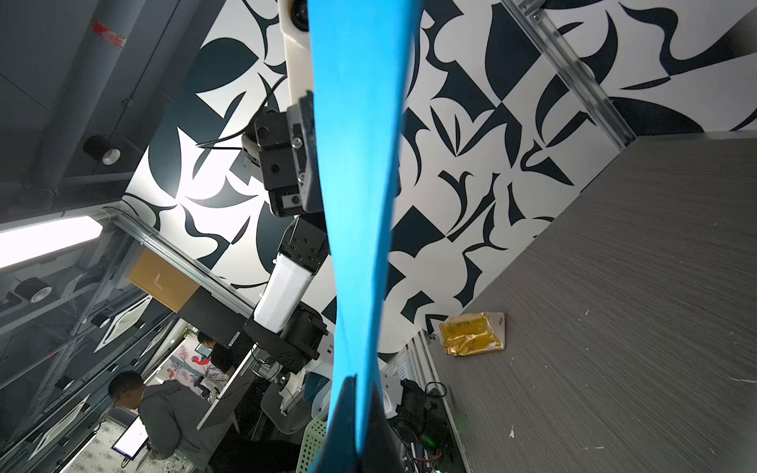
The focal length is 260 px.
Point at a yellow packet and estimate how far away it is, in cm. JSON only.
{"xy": [471, 332], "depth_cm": 64.0}
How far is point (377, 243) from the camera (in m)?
0.060
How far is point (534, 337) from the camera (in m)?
0.533
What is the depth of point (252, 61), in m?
0.620
